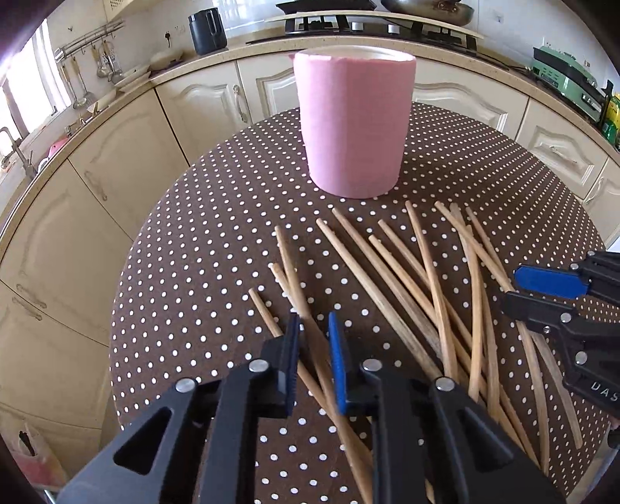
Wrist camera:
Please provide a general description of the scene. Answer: The photograph shows a kitchen with cream-coloured cabinets and a counter curving around a round table. The table has a brown covering with white dots, on which thin wooden sticks lie scattered in front of a pink cylindrical container. Black gripper jaws with blue parts extend into view from the bottom and the right.
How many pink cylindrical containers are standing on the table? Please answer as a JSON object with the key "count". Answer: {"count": 1}
What's the camera's distance to the upright pink cylindrical holder at (352, 124)? Use a full sentence. Answer: Seen from the camera, the upright pink cylindrical holder at (352, 124) lies at a depth of 13 cm.
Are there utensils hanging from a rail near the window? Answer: Yes, there are.
